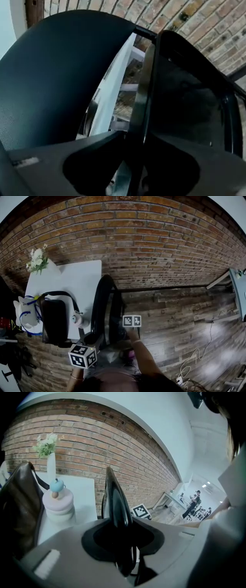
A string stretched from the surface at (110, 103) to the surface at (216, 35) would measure 55.3 centimetres.
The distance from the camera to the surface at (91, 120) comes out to 32.8 centimetres.
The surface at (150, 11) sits 30.1 centimetres from the camera.
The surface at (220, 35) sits 27.2 centimetres from the camera.
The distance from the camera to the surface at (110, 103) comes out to 19.7 centimetres.
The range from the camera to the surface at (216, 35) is 28.0 centimetres.
